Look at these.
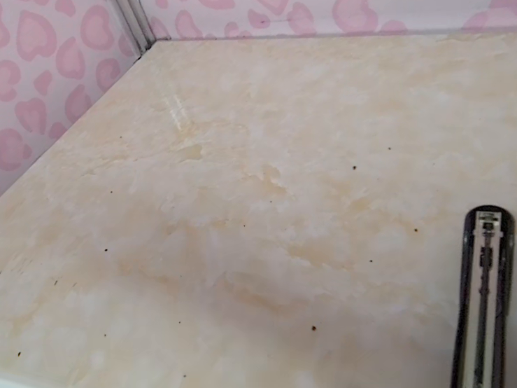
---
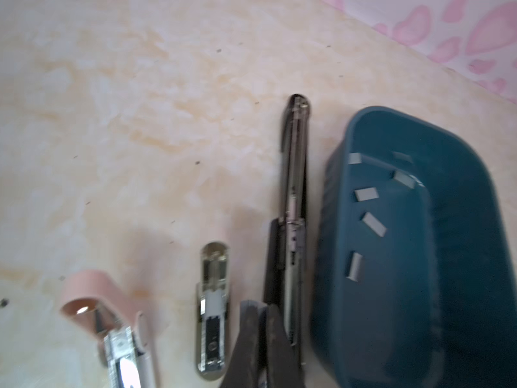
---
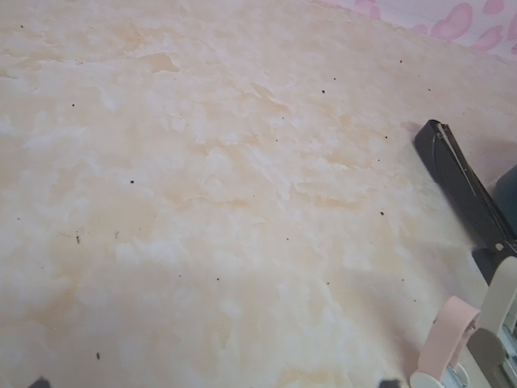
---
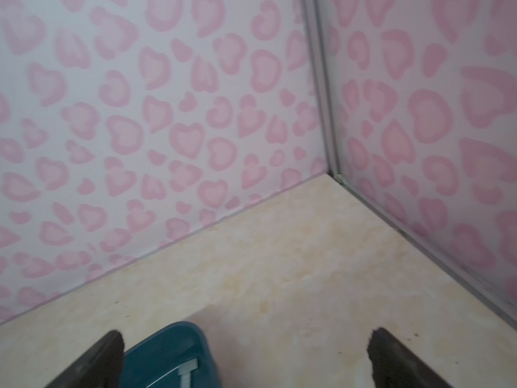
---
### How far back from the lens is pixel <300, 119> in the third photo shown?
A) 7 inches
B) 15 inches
B

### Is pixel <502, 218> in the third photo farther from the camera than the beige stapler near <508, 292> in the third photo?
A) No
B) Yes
B

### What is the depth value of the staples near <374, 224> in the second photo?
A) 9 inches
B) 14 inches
A

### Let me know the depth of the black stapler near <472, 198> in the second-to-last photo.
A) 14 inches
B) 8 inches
A

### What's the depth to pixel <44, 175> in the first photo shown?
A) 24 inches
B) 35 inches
A

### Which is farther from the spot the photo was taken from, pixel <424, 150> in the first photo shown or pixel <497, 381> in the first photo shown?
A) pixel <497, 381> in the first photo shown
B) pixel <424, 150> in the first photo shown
B

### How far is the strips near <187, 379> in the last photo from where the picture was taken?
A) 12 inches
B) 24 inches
A

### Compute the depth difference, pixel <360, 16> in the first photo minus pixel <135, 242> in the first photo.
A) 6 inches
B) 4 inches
A

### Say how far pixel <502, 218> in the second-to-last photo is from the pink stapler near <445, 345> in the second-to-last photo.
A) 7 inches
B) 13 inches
A

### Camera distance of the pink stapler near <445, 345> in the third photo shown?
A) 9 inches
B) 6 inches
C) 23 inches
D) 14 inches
A

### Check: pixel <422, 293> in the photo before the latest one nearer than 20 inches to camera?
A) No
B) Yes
B

